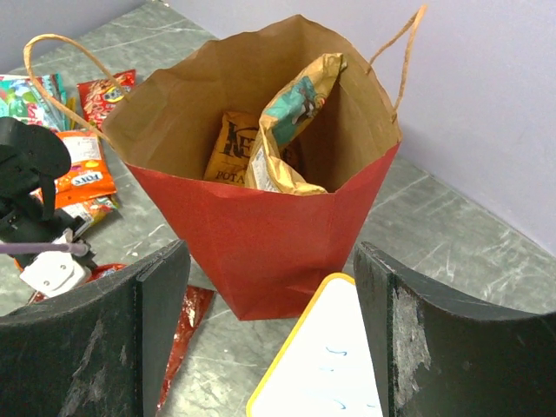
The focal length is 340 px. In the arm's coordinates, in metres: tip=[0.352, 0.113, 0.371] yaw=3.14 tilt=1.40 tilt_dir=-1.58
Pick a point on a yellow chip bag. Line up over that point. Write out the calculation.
Yellow chip bag: at (292, 109)
Spot straight below the gripper: (268, 349)
Gap right in the image ≈ 0.016 m
Gap up in the image ≈ 0.198 m
Image right, in the arm's axes = (cos(yaw), sin(yaw)) = (cos(3.14), sin(3.14)) = (-1.000, 0.002)
Image up, in the arm's axes = (-sin(yaw), cos(yaw)) = (-0.002, -1.000)
Move = gap right × image right + gap up × image up = 0.016 × (-1.000, 0.002) + 0.198 × (-0.002, -1.000) = (-0.016, -0.198) m
Target = tip + move = (0.352, 0.113) + (-0.016, -0.198) = (0.336, -0.085) m
Distance to move = √((-0.016)² + (-0.198)²) = 0.199 m
Already lined up (within 0.02 m)? 0.199 ≥ 0.02, so no
